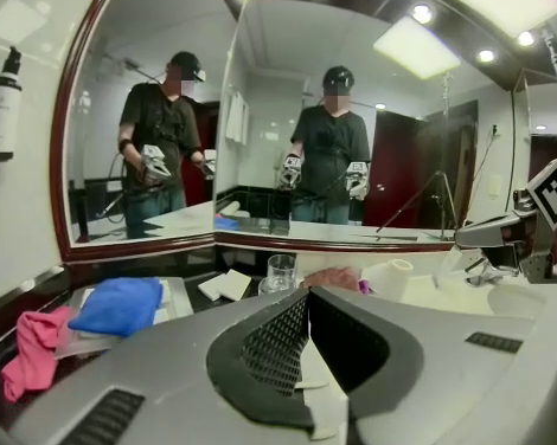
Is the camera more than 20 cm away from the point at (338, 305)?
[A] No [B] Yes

[A]

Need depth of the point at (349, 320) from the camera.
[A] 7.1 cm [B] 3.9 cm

[A]

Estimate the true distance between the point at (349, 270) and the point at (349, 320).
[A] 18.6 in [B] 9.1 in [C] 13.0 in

[A]

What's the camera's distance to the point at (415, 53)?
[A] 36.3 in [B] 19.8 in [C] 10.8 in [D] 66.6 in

[B]

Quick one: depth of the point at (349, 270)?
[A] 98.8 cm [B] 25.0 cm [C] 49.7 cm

[C]

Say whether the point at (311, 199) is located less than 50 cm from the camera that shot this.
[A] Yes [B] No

[B]

